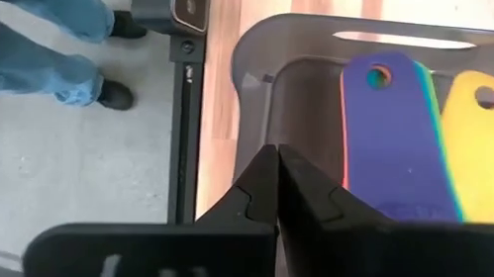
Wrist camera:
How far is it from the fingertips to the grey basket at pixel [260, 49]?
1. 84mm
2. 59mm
2
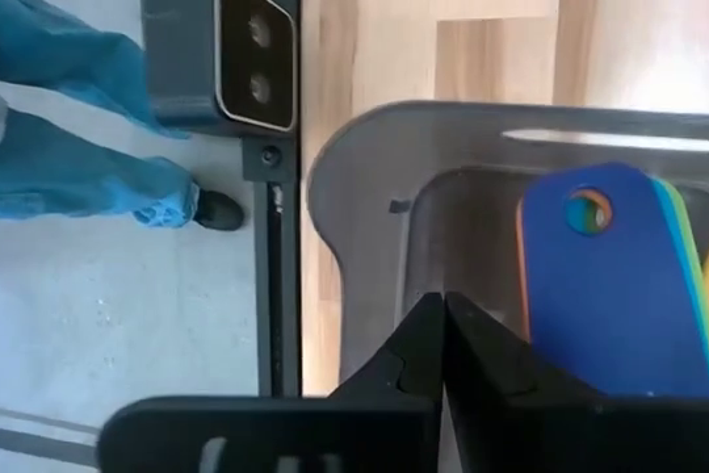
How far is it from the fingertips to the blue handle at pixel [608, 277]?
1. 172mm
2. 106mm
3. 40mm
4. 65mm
3
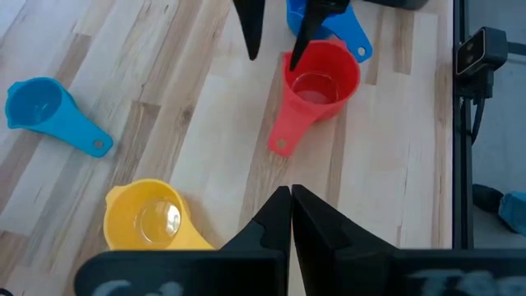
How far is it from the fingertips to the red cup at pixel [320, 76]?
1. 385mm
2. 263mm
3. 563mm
2
